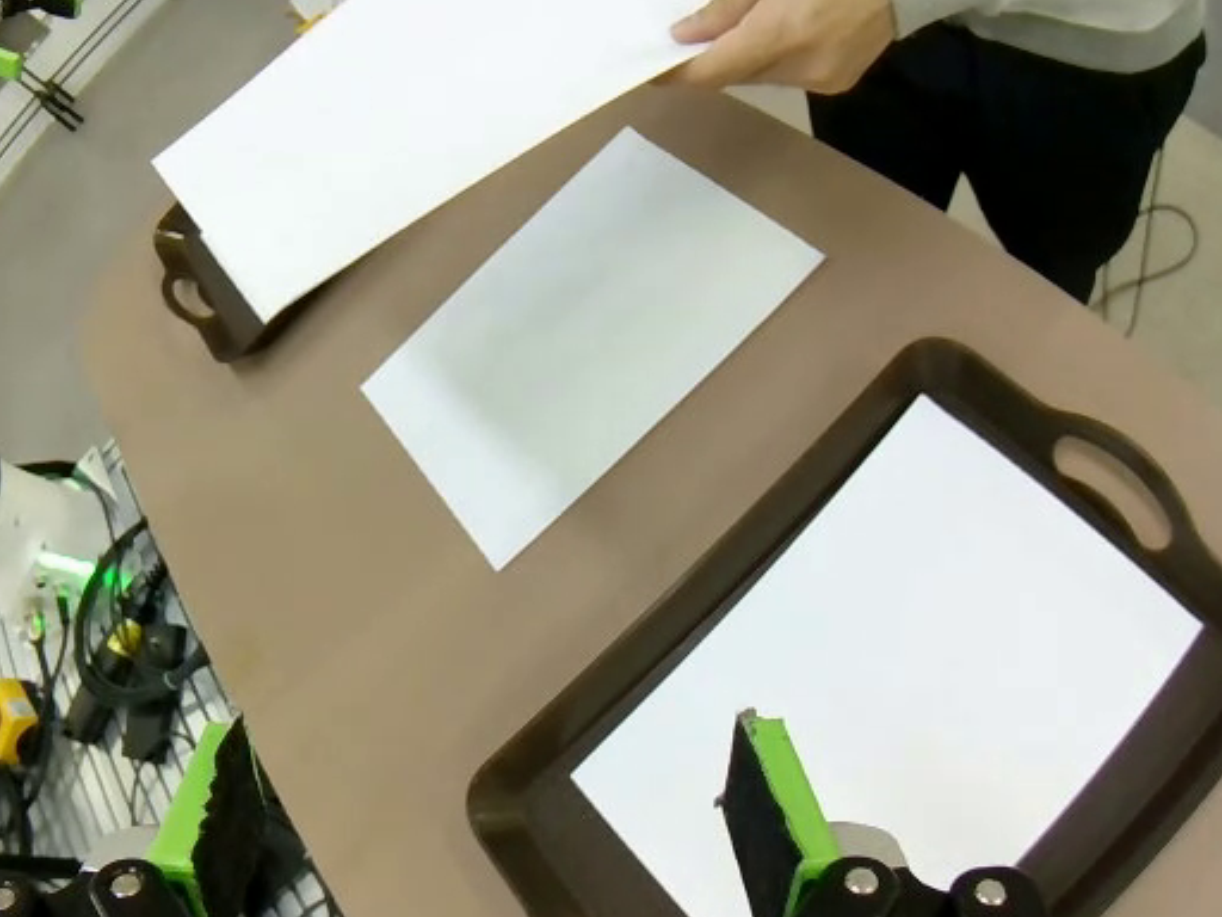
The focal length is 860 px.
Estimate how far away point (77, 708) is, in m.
0.88
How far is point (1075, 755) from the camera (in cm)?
34.3
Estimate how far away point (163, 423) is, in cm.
79.0
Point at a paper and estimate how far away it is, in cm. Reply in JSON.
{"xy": [953, 648], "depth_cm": 39.5}
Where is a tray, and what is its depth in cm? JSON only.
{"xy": [571, 875], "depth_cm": 45.1}
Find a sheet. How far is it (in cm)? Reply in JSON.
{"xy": [640, 273], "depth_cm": 58.1}
